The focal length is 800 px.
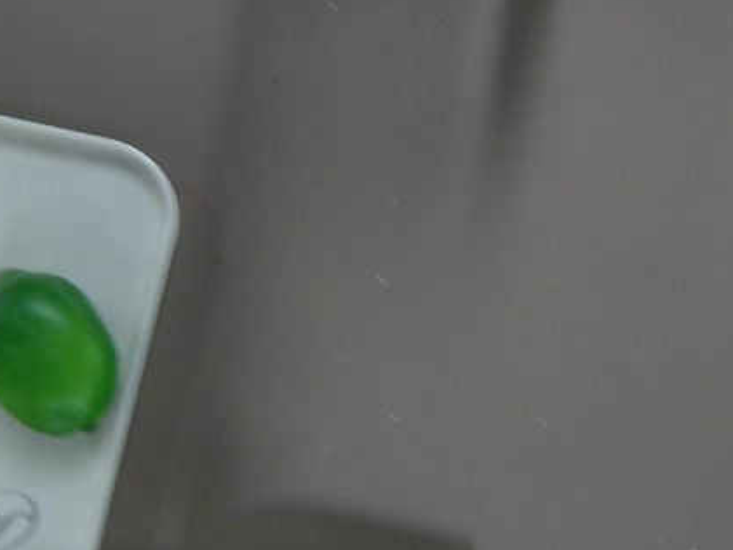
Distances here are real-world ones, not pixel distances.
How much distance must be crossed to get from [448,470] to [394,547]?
4.2 centimetres

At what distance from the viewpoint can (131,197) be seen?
14.30 inches

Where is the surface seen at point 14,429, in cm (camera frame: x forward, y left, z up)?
(36.0, 15.0, -6.6)

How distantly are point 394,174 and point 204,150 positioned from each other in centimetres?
8.7

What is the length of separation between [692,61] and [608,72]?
0.044 m

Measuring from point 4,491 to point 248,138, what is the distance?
18.4 centimetres

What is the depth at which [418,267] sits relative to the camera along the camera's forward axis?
14.74 inches

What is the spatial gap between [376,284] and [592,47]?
0.512 ft

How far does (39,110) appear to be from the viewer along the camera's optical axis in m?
0.363

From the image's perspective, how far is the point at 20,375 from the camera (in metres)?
0.322

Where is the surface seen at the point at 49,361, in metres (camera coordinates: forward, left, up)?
(0.322, 0.122, -0.033)

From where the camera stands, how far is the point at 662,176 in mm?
383

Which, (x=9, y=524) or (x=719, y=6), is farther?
(x=719, y=6)

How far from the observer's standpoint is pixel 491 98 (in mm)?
377

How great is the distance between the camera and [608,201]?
38.1 centimetres

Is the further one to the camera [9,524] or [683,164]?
[683,164]

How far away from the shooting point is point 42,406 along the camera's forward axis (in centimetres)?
32.5

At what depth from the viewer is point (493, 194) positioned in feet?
1.237

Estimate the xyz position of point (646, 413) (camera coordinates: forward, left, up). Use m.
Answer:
(0.382, -0.135, -0.067)

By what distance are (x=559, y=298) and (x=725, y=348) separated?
0.286ft
